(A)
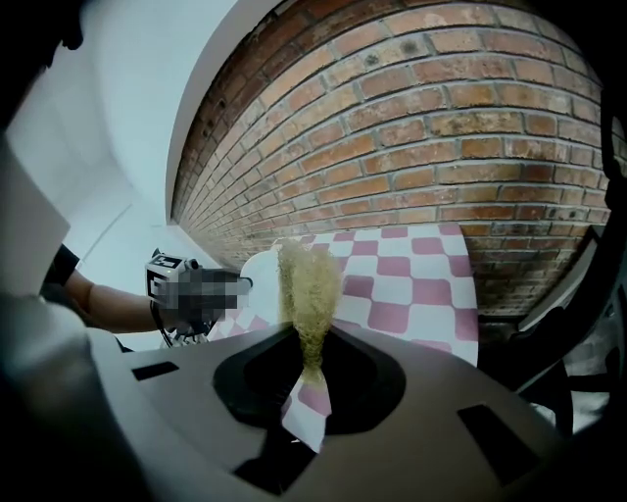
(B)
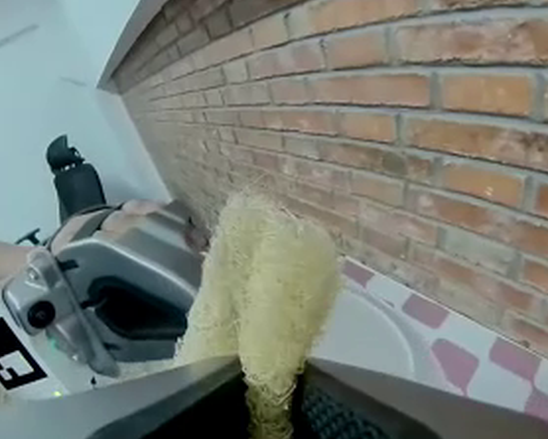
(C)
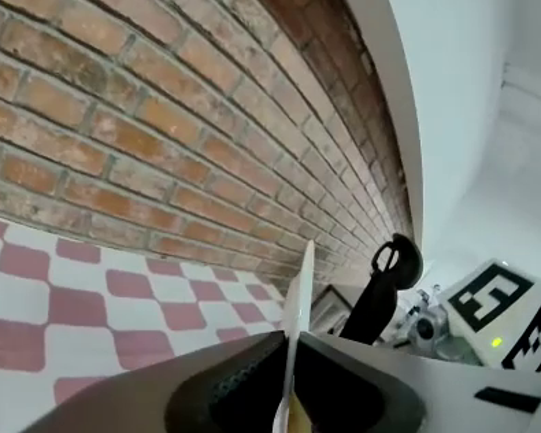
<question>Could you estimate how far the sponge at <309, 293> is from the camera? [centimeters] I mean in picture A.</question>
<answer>8.0</answer>
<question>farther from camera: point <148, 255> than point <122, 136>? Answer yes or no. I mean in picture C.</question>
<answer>Yes</answer>
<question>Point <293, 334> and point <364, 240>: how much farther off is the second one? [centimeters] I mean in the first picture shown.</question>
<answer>38.8</answer>
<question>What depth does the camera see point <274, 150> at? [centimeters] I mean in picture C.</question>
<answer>47.3</answer>
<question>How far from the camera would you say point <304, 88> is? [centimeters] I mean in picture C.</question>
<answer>42.2</answer>
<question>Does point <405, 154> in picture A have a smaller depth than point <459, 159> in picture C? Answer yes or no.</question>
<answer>Yes</answer>
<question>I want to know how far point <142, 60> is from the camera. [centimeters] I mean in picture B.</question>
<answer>120.2</answer>
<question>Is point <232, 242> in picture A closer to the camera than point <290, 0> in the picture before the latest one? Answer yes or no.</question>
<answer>No</answer>
